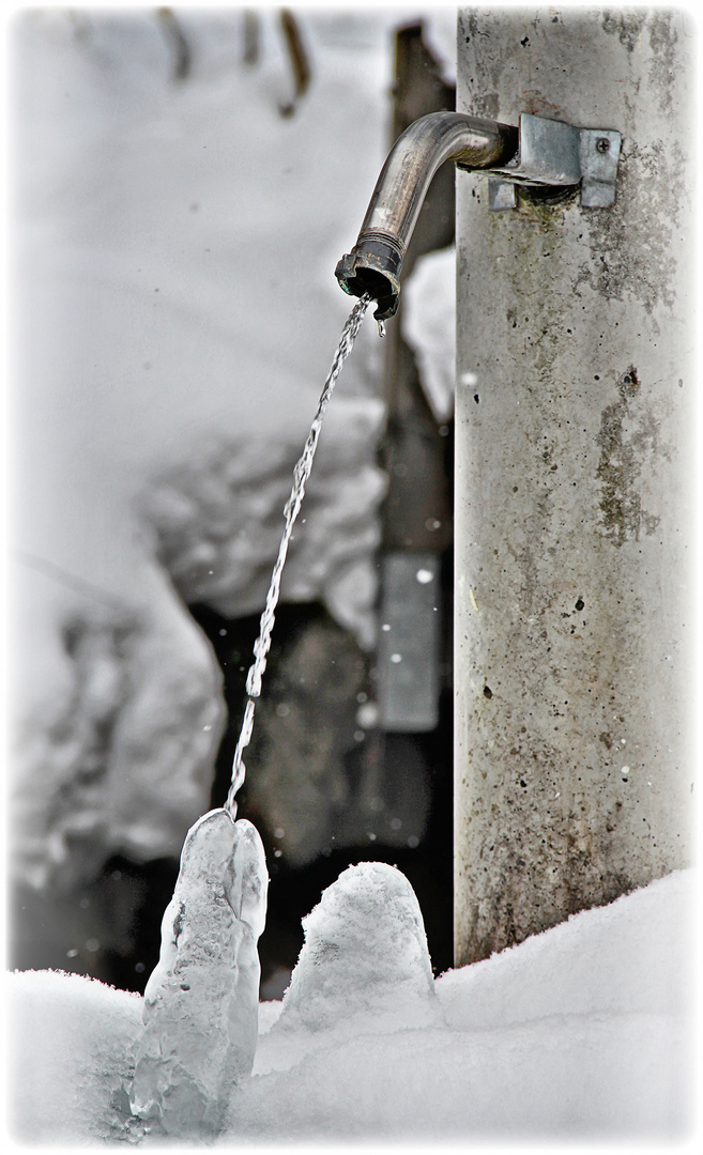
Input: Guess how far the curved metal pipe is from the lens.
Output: From the look of it, the curved metal pipe is 92.5 centimeters from the camera.
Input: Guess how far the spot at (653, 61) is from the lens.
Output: From the look of it, the spot at (653, 61) is 103.0 centimeters from the camera.
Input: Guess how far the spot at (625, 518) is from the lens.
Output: From the look of it, the spot at (625, 518) is 101.5 centimeters from the camera.
